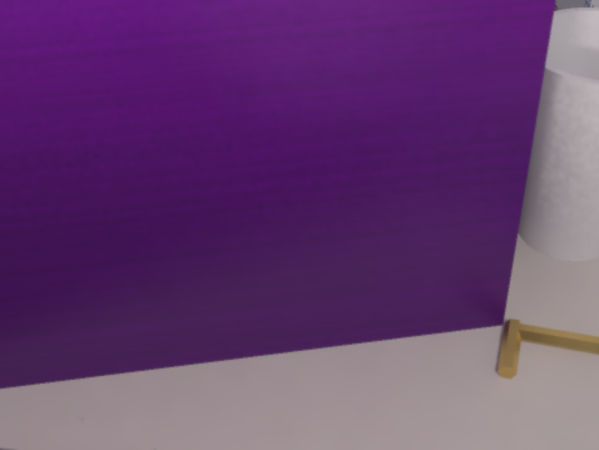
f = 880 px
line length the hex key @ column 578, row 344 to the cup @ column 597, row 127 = 8.9 centimeters.
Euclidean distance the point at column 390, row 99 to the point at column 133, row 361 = 15.2 centimeters.
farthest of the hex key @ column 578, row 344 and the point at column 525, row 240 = The point at column 525, row 240.
